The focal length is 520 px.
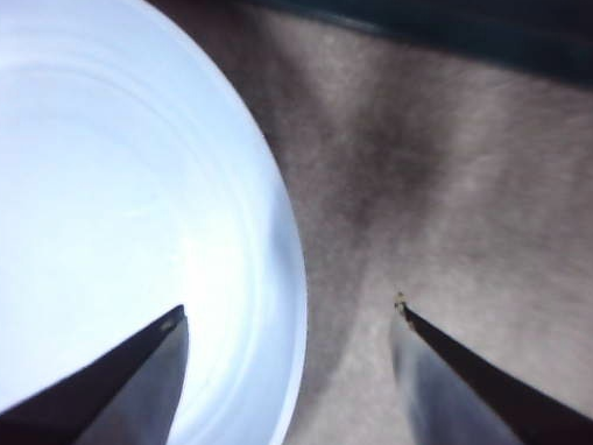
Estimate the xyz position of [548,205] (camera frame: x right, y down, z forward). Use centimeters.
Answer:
(7.0, -0.5, 14.7)

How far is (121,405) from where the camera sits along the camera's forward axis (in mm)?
89

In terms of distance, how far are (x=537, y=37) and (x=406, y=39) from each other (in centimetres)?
3.4

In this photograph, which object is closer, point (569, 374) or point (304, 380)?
point (569, 374)

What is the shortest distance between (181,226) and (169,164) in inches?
0.82

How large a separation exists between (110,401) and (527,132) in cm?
12.4

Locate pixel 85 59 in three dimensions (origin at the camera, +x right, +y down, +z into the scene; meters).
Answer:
(-0.069, -0.054, 0.173)

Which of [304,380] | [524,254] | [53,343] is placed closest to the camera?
[524,254]

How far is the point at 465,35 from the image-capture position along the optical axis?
14.2 centimetres

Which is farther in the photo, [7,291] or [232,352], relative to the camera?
[7,291]

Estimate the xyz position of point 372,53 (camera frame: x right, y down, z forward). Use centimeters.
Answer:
(2.2, -4.9, 15.3)

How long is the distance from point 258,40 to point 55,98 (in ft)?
0.24

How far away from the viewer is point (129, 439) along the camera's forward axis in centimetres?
9.4

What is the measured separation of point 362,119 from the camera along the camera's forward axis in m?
0.16

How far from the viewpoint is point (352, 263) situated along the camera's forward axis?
0.535 ft

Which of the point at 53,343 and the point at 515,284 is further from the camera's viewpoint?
the point at 53,343

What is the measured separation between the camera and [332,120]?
15.8cm

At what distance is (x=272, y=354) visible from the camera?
163 millimetres

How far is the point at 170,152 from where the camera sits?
172 millimetres

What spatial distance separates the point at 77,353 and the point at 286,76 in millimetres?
125

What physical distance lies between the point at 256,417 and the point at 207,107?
0.10 metres

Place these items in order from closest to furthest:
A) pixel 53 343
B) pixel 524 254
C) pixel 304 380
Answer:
pixel 524 254, pixel 304 380, pixel 53 343

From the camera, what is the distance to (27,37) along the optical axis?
173mm
